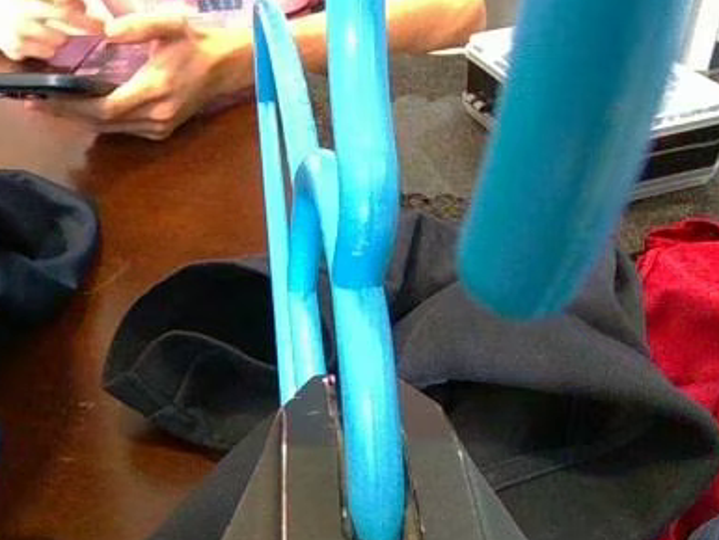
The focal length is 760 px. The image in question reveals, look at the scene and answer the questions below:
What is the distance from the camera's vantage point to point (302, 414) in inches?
3.44

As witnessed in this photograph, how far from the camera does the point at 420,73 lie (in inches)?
22.68

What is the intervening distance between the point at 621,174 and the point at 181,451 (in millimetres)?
264

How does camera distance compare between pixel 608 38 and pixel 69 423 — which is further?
pixel 69 423

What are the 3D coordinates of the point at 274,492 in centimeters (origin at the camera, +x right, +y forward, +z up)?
(-0.9, 7.6, -2.3)

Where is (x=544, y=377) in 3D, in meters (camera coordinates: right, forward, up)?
(0.055, 0.230, -0.032)

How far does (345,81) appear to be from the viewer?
87mm

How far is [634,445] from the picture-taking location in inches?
9.30

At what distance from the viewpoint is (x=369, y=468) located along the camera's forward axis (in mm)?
77

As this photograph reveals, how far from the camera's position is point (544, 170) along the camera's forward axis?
0.214 ft

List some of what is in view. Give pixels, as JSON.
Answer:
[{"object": "blue plastic hanger", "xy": [360, 144]}]

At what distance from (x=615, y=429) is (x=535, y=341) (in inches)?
1.42

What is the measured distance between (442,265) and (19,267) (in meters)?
0.191

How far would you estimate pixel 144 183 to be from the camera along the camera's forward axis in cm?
49.3

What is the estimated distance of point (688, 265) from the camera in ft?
1.111

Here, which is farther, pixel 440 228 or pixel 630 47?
pixel 440 228

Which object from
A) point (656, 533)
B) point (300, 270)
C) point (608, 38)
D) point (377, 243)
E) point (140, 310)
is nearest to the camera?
point (608, 38)

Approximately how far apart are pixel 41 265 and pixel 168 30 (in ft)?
0.698
